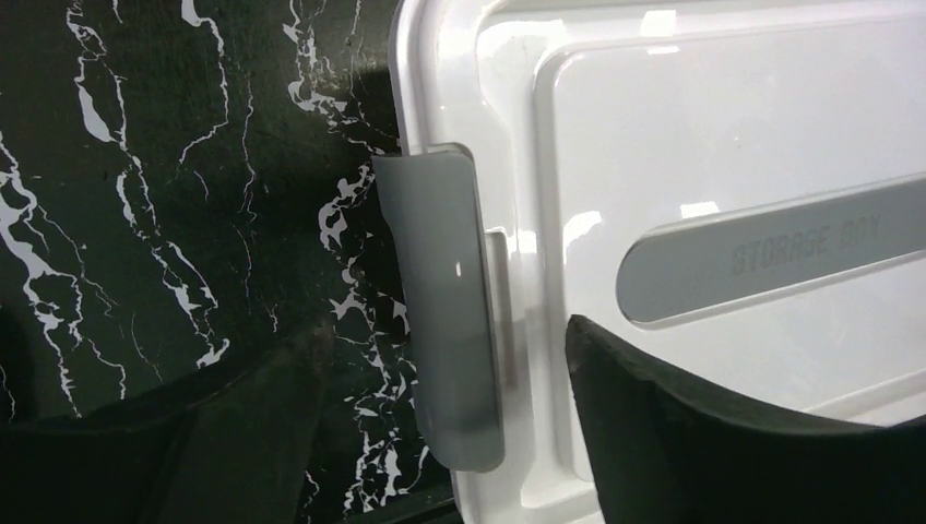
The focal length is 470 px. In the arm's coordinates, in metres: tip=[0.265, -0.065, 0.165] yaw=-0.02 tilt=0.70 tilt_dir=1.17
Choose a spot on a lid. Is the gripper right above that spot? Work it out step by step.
Lid: pixel (686, 135)
Where the gripper would land: (446, 322)
Error right in the image ≈ 0.079 m
Error up in the image ≈ 0.058 m
Image right, in the arm's axes = (cos(yaw), sin(yaw)) = (cos(-0.02), sin(-0.02)) = (1.000, -0.020)
Image up, in the arm's axes = (-sin(yaw), cos(yaw)) = (0.020, 1.000)
Move = error right × image right + error up × image up = 0.079 × (1.000, -0.020) + 0.058 × (0.020, 1.000) = (0.080, 0.056) m
Goal = tip + move = (0.265, -0.065) + (0.080, 0.056) = (0.345, -0.009) m
Distance to move = √(0.080² + 0.056²) = 0.098 m
Lined up (within 0.02 m)? 0.098 ≥ 0.02, so no
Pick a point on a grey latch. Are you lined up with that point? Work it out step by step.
Grey latch: pixel (426, 182)
Where the gripper would land: (446, 322)
Error right in the image ≈ -0.008 m
Error up in the image ≈ 0.044 m
Image right, in the arm's axes = (cos(yaw), sin(yaw)) = (cos(-0.02), sin(-0.02)) = (1.000, -0.020)
Image up, in the arm's axes = (-sin(yaw), cos(yaw)) = (0.020, 1.000)
Move = error right × image right + error up × image up = -0.008 × (1.000, -0.020) + 0.044 × (0.020, 1.000) = (-0.007, 0.044) m
Goal = tip + move = (0.265, -0.065) + (-0.007, 0.044) = (0.258, -0.021) m
Distance to move = √((-0.007)² + 0.044²) = 0.045 m
Lined up (within 0.02 m)? 0.045 ≥ 0.02, so no
